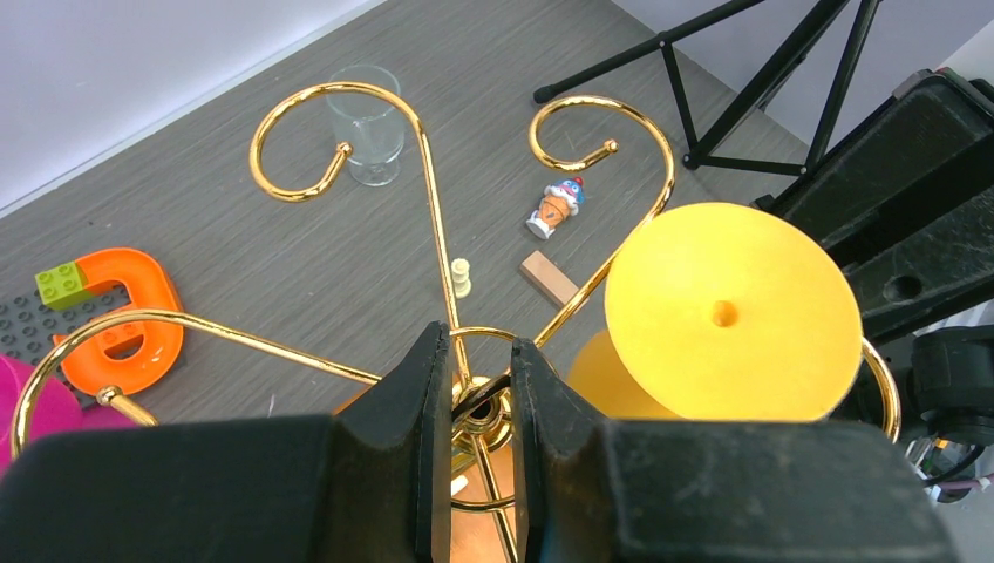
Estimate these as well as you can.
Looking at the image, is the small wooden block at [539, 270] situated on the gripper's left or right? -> Right, that's it.
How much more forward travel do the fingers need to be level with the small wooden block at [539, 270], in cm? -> I'd say 26 cm.
